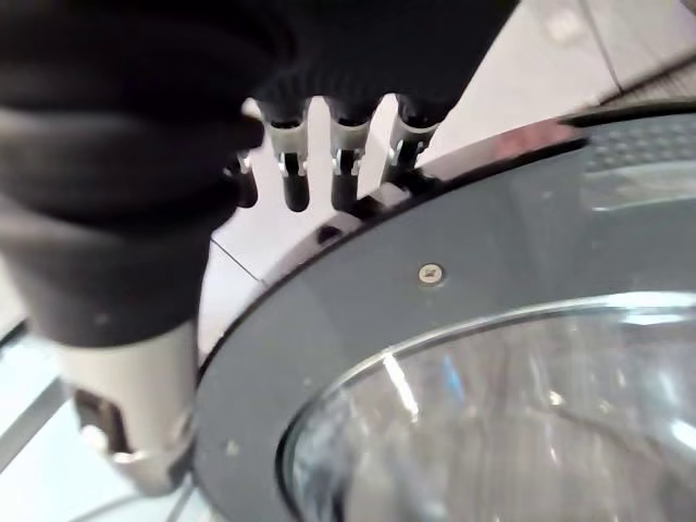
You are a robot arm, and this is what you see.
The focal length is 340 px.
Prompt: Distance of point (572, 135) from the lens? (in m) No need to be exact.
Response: Approximately 0.10 m.

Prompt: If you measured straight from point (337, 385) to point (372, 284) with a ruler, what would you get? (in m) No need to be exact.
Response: Approximately 0.06 m.

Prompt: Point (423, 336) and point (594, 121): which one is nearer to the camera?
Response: Point (594, 121).

